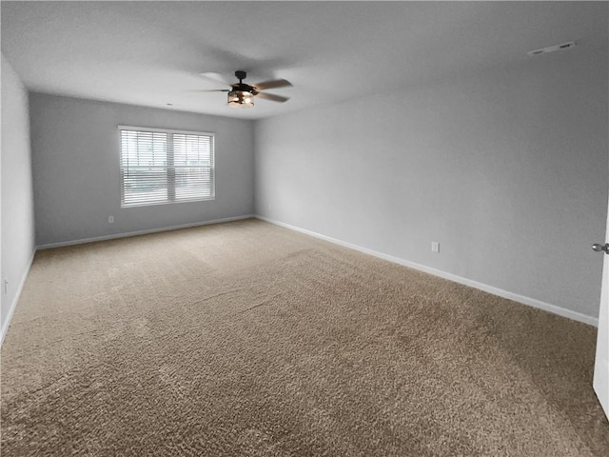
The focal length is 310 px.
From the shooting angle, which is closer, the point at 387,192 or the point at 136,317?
the point at 136,317

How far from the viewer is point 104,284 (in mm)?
3379

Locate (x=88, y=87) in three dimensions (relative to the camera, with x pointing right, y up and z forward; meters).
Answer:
(-2.81, 1.83, 3.96)

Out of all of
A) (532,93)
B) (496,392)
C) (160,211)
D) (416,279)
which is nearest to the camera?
(496,392)

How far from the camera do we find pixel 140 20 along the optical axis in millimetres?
2150

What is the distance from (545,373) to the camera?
2.00 meters

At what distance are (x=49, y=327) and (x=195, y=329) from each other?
118 cm

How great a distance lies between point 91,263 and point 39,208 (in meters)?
1.44

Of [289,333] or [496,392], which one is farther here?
[289,333]

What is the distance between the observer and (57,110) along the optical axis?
4512 millimetres

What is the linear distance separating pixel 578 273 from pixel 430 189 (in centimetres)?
162

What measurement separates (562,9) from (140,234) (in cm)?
609

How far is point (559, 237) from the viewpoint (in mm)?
2768

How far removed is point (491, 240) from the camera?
324cm

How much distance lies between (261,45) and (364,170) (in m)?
2.43

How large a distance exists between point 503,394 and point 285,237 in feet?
13.3

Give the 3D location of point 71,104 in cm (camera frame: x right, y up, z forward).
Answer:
(-352, 188, 463)

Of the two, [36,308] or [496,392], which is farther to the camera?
[36,308]

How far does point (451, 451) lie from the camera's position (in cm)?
144

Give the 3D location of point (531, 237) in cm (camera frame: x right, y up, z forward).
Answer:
(218, -9, 294)

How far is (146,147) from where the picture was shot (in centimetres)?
552

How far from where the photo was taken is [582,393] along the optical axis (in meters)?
1.82

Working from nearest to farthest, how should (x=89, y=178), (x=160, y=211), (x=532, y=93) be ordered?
(x=532, y=93)
(x=89, y=178)
(x=160, y=211)
